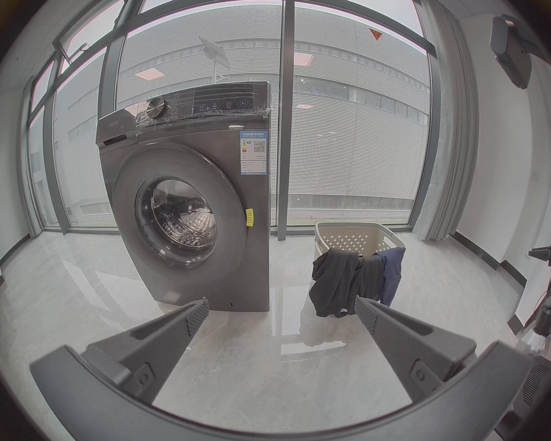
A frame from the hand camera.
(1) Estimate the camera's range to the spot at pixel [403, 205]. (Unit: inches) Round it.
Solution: 54 inches
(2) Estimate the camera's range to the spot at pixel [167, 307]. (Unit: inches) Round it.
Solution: 25 inches
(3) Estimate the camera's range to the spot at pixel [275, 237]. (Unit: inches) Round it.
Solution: 51 inches
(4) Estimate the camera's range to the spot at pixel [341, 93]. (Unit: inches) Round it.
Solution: 37 inches
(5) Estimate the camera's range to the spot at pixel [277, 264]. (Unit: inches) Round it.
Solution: 38 inches
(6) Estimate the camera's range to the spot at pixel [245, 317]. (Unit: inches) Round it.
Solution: 25 inches
